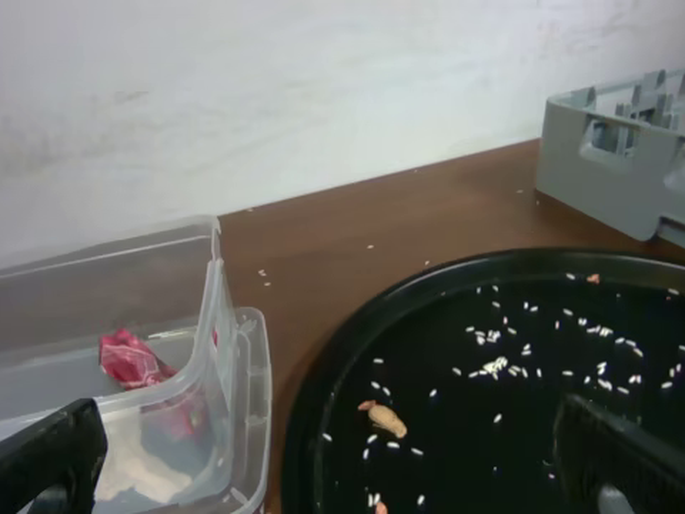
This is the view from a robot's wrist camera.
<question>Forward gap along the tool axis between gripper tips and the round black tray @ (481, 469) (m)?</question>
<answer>0.105 meters.</answer>
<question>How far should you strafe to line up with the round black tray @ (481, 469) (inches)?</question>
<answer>Right by 3.2 inches.</answer>
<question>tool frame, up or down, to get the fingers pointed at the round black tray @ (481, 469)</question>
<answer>Down.</answer>
